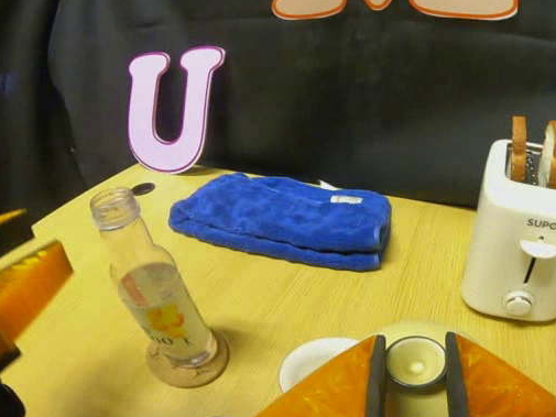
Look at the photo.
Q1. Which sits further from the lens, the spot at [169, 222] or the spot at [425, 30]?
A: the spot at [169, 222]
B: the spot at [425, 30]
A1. A

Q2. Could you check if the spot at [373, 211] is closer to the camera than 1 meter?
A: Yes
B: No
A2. A

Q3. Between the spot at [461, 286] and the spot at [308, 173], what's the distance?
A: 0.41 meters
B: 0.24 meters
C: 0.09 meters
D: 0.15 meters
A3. A

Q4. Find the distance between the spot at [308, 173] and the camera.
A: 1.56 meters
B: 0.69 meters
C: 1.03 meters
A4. B

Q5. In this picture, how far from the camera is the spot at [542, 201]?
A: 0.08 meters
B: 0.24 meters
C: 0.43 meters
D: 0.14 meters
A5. B

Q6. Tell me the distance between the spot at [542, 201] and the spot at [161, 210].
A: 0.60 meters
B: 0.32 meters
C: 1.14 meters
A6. A

